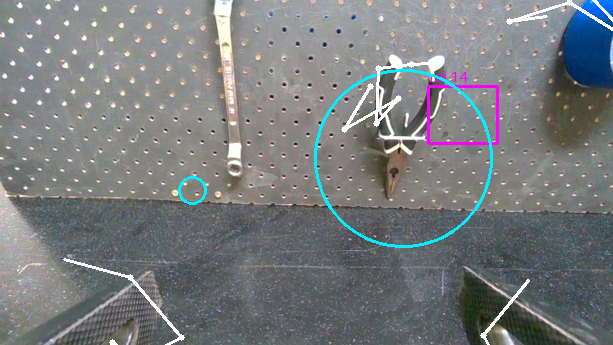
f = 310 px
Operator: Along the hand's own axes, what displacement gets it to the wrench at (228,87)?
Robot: left by 88 mm / up by 12 mm / forward by 241 mm
